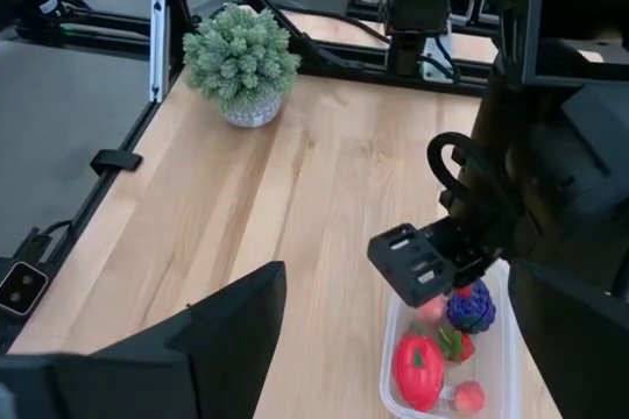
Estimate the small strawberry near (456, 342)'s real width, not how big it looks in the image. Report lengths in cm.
3.8
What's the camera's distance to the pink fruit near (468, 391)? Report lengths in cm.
35.3
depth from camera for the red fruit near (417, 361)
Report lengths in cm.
33.7
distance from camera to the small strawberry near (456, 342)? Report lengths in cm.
36.5
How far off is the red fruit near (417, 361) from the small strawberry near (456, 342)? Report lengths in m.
0.050
